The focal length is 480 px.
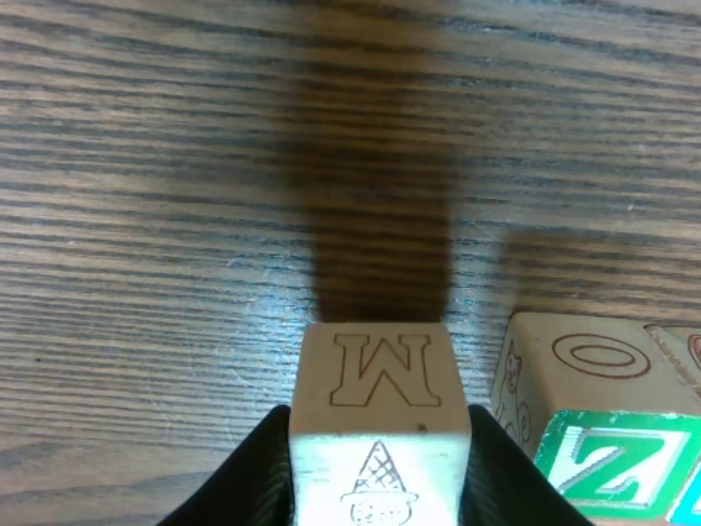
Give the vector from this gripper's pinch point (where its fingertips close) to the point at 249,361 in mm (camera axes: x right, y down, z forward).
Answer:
(-28, -9, 24)

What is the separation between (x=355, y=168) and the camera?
0.094 metres

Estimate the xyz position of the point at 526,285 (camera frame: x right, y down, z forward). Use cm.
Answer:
(3.9, 0.5, 10.4)

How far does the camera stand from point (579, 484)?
0.294ft

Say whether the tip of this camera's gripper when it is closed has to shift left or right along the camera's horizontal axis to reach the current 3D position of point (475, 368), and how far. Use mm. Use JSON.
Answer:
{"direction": "right", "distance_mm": 28}

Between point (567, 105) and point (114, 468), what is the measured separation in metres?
0.153

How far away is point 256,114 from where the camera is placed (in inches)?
3.55

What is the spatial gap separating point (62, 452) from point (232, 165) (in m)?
0.106

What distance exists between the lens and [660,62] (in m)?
0.081

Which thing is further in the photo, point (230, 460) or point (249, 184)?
point (249, 184)

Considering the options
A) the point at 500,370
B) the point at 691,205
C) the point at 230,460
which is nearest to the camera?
the point at 230,460

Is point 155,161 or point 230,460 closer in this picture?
point 230,460

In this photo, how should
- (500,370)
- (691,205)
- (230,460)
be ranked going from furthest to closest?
(500,370) → (691,205) → (230,460)

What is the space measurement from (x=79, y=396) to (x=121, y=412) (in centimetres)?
1.1

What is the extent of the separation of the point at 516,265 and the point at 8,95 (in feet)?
0.348

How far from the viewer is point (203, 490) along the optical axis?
2.51 inches

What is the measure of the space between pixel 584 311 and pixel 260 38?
0.294 feet

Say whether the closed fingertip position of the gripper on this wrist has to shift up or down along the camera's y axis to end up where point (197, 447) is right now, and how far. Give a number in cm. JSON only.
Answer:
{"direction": "down", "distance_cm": 1.8}

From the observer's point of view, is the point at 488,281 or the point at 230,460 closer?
the point at 230,460

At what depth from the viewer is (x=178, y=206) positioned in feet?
0.328

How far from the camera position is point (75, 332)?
0.118 metres

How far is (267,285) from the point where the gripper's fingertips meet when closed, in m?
0.038

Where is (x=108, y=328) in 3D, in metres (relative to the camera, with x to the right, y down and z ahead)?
(-0.058, 0.016, 0.117)

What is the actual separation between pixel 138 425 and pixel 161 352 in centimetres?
2.9

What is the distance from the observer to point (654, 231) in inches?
3.79

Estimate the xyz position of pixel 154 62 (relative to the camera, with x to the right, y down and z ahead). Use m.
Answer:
(-0.035, -0.036, 0.087)

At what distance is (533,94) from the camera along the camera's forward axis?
0.279 ft
